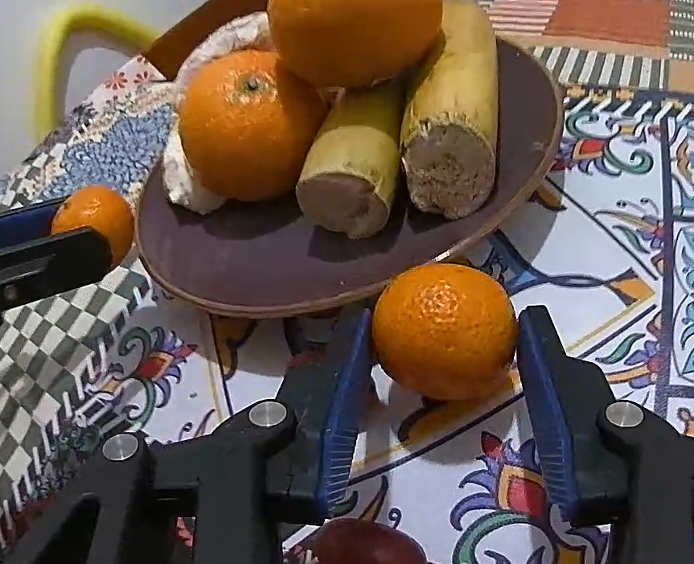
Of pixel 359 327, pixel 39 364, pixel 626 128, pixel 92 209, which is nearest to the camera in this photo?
pixel 359 327

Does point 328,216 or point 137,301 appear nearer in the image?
point 328,216

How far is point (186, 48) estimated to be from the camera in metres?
0.79

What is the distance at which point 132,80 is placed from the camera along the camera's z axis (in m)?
0.70

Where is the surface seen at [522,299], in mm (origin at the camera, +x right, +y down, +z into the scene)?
(56, 7, 154)

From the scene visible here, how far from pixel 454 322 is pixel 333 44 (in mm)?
101

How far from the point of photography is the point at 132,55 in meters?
1.30

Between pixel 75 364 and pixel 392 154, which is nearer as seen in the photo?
pixel 392 154

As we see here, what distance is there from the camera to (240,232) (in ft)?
0.67

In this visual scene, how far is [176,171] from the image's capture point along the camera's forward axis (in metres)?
0.21

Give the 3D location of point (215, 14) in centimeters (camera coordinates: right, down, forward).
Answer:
(-26.7, -48.3, 81.8)

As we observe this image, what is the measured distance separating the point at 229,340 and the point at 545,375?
12.4cm

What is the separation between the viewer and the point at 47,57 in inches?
42.06

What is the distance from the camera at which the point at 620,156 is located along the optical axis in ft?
0.58

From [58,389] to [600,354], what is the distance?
21.7 cm

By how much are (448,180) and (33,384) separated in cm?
21.0

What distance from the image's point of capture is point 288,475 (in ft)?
0.25

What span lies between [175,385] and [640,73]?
0.58 metres

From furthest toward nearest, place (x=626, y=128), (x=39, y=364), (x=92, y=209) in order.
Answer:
1. (x=39, y=364)
2. (x=626, y=128)
3. (x=92, y=209)

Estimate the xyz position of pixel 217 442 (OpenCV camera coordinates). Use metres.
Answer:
(-0.022, 0.027, 0.079)

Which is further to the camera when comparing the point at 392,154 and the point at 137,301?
the point at 137,301

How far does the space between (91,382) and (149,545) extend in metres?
0.15

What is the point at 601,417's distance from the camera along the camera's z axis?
0.07 m
